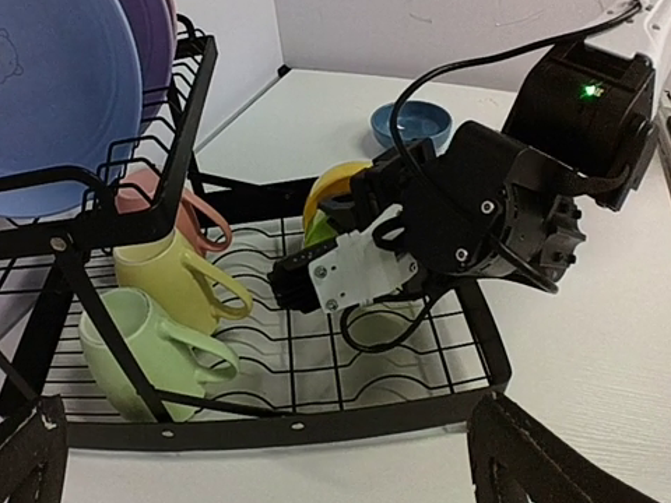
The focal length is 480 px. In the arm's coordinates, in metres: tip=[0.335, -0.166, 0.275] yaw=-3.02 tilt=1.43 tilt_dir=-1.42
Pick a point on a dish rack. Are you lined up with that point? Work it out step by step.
Dish rack: pixel (305, 389)
Spot straight below the gripper: below the image
Offset right in the image ~ -0.015 m
Offset up in the image ~ 0.171 m
Image right, in the arm's axes = (cos(yaw), sin(yaw)) = (cos(-3.02), sin(-3.02)) = (-0.993, -0.121)
Image up, in the arm's axes = (-sin(yaw), cos(yaw)) = (0.121, -0.993)
Move = offset right * image right + offset up * image up = -0.015 * (-0.993, -0.121) + 0.171 * (0.121, -0.993) = (0.036, -0.168) m
Target = tip + move = (0.335, -0.166) + (0.036, -0.168) = (0.371, -0.334) m
Length of the move = sqrt(0.036**2 + (-0.168)**2) = 0.172 m
Lined up (within 0.02 m)? 0.172 >= 0.02, so no
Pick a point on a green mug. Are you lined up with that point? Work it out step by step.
Green mug: pixel (160, 341)
Spot straight below the gripper: below the image
Offset right in the image ~ -0.107 m
Offset up in the image ~ 0.156 m
Image right, in the arm's axes = (cos(yaw), sin(yaw)) = (cos(-3.02), sin(-3.02)) = (-0.993, -0.121)
Image up, in the arm's axes = (-sin(yaw), cos(yaw)) = (0.121, -0.993)
Move = offset right * image right + offset up * image up = -0.107 * (-0.993, -0.121) + 0.156 * (0.121, -0.993) = (0.125, -0.142) m
Target = tip + move = (0.335, -0.166) + (0.125, -0.142) = (0.460, -0.308) m
Length of the move = sqrt(0.125**2 + (-0.142)**2) = 0.189 m
Lined up (within 0.02 m)? 0.189 >= 0.02, so no
